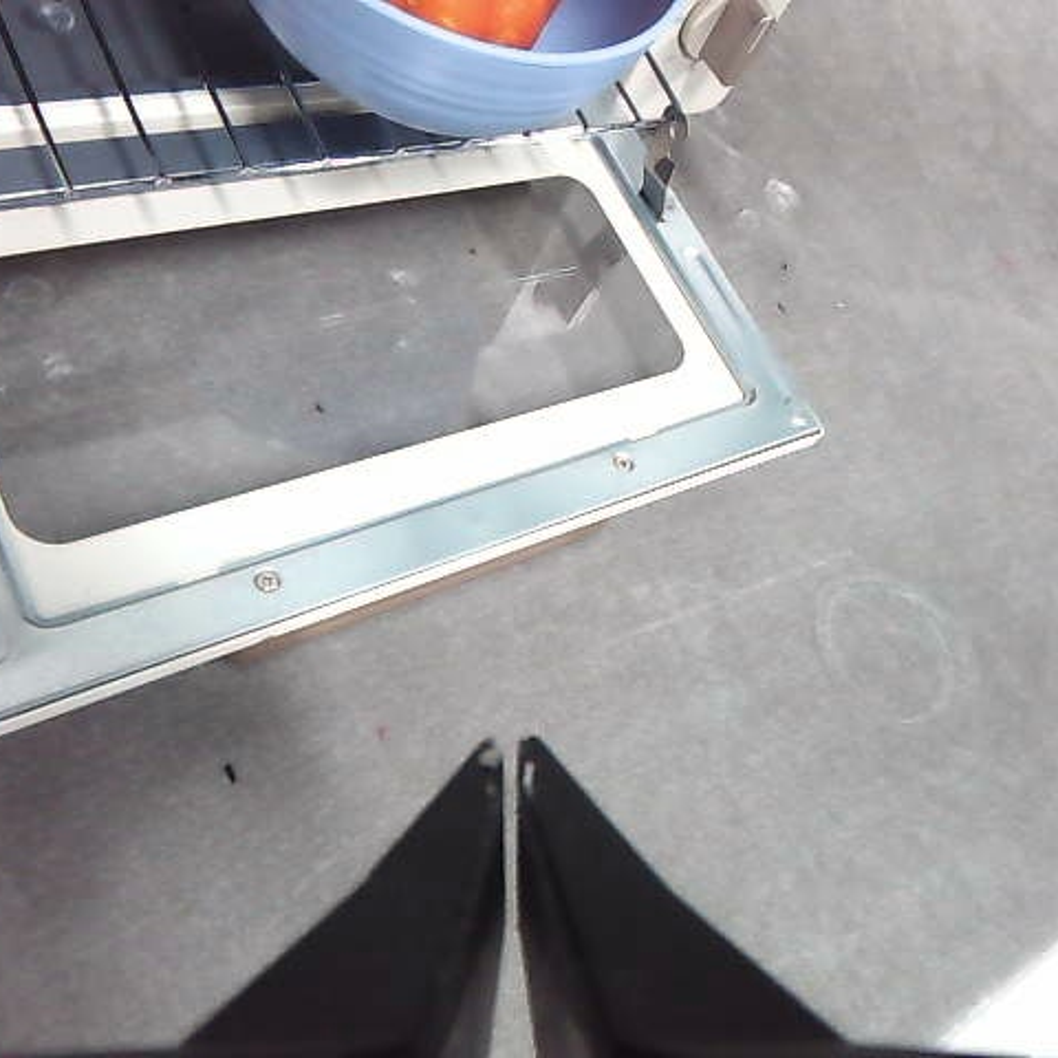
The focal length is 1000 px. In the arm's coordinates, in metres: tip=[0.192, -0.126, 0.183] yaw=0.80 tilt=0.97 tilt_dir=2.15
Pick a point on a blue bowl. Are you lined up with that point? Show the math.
Blue bowl: pixel (435, 78)
Spot straight below the gripper: (327, 987)
Error right in the picture ≈ -0.009 m (measured parallel to the ground, though from here the point appears right of the landing spot)
Error up in the picture ≈ 0.190 m
Picture right, in the arm's axes = (cos(yaw), sin(yaw)) = (cos(0.80), sin(0.80)) = (0.697, 0.717)
Picture up, in the arm's axes = (-sin(yaw), cos(yaw)) = (-0.717, 0.697)
Move = error right * picture right + error up * picture up = -0.009 * (0.697, 0.717) + 0.190 * (-0.717, 0.697) = (-0.143, 0.126) m
Goal = tip + move = (0.192, -0.126) + (-0.143, 0.126) = (0.049, 0.000) m
Length of the move = sqrt((-0.143)^2 + 0.126^2) = 0.191 m
Lined up (within 0.02 m)? 0.191 >= 0.02, so no
